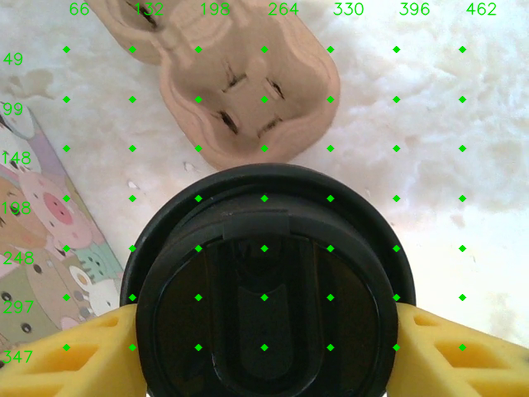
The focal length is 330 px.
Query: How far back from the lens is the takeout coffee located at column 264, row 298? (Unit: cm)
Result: Looking through the camera, the takeout coffee located at column 264, row 298 is about 8.3 centimetres away.
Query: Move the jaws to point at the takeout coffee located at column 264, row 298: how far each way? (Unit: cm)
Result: In the wrist camera view, aligning the jaws with the takeout coffee located at column 264, row 298 takes a move of 0.1 centimetres to the left and 1.4 centimetres up.
